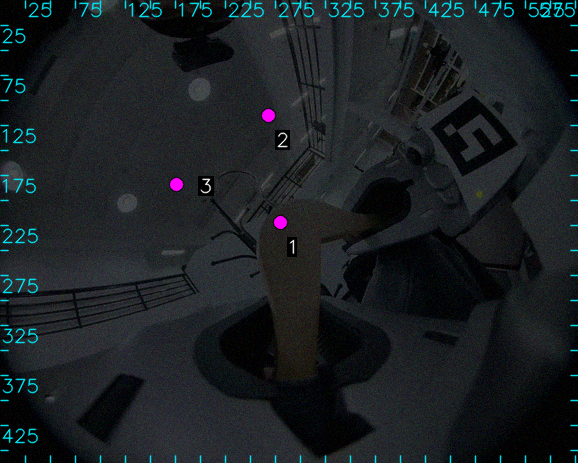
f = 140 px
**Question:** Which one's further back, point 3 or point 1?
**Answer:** point 3

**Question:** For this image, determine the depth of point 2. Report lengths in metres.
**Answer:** 3.90 m

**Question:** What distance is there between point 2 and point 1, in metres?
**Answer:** 5.60 m

